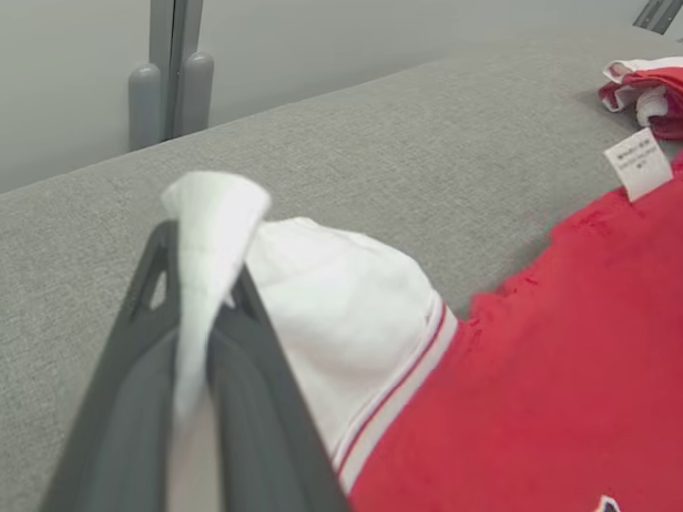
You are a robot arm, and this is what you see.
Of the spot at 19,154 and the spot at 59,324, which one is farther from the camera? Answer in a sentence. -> Between the spot at 59,324 and the spot at 19,154, the object deeper in the scene is the spot at 19,154.
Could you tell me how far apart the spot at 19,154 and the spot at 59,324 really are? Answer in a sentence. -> The Euclidean distance from the spot at 19,154 to the spot at 59,324 measures 40.6 cm.
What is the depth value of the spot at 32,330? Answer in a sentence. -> Seen from the camera, the spot at 32,330 lies at a depth of 22.8 cm.
